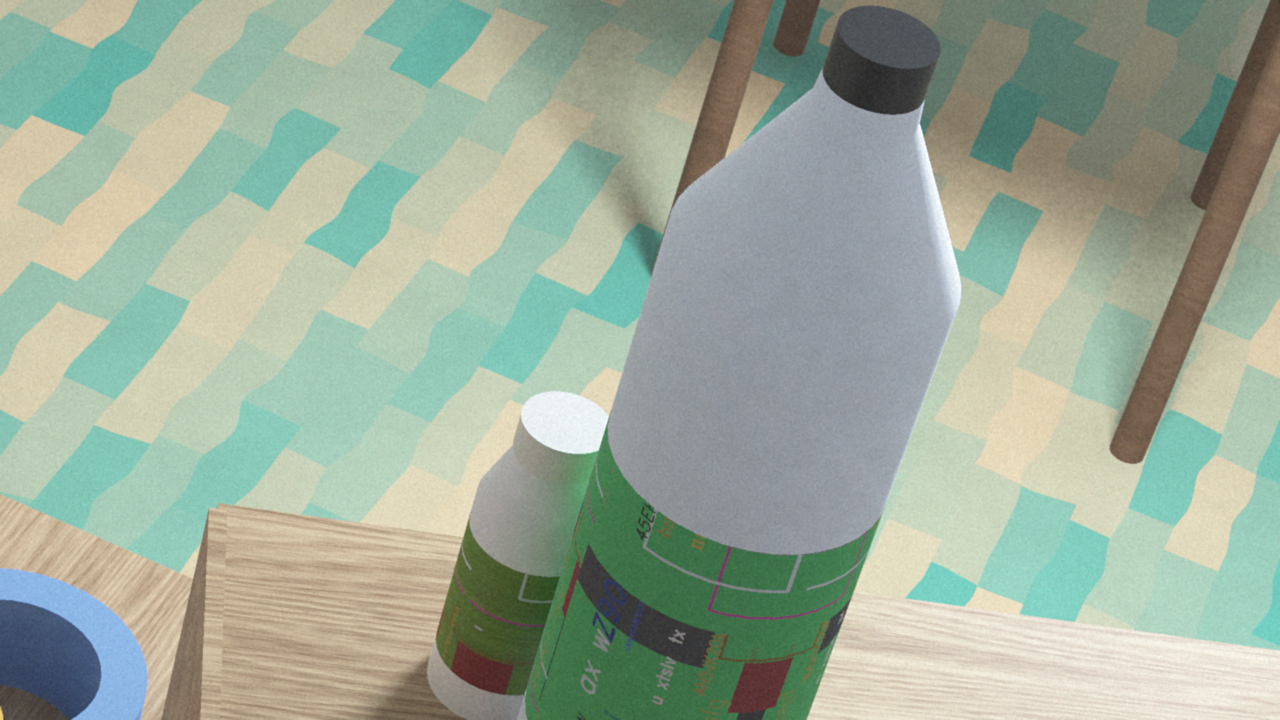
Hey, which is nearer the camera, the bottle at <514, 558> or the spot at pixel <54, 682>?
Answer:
bottle at <514, 558>
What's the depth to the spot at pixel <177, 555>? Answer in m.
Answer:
2.64
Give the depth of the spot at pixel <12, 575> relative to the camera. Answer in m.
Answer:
1.59
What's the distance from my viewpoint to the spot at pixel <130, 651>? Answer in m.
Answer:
1.57
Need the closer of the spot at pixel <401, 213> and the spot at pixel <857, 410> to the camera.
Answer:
spot at pixel <857, 410>
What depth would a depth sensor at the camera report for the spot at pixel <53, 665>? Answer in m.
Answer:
1.59
